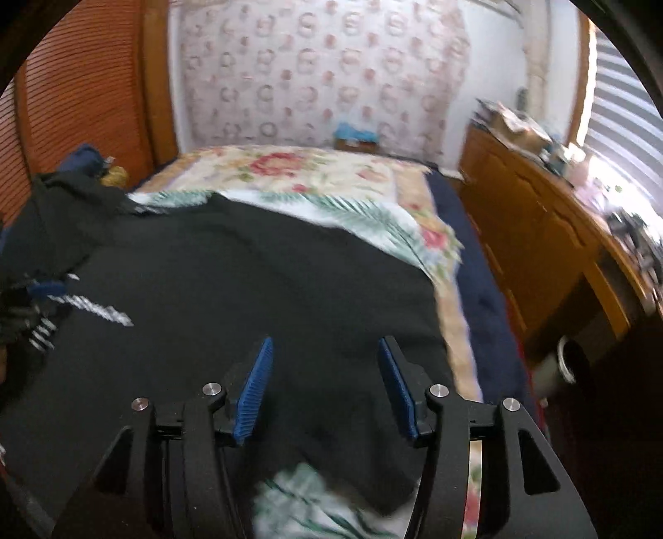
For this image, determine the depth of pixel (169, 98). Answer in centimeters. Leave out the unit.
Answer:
148.2
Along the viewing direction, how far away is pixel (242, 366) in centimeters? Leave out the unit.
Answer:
9.0
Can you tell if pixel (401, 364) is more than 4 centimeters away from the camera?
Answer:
yes
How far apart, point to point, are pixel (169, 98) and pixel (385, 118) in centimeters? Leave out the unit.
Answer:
181.9
